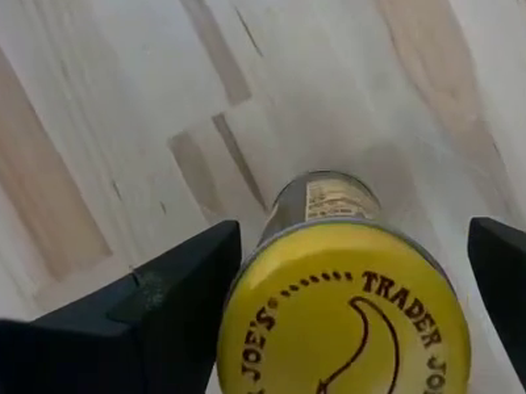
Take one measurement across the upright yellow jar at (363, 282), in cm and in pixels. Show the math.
Physical span ≈ 4.0 cm
Edges: (233, 282), (449, 282)
Apparent span = 449 − 233 = 216 px
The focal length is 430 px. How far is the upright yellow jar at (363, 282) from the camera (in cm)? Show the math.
Depth = focal length × physical span / apparent span = 430 × 4.0 / 216 = 8.0 cm
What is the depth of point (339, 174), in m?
0.179
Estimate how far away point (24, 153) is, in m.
0.181
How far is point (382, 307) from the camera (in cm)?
7.5
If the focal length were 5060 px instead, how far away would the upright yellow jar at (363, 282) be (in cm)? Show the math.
Depth = focal length × physical span / apparent span = 5060 × 4.0 / 216 = 93.7 cm
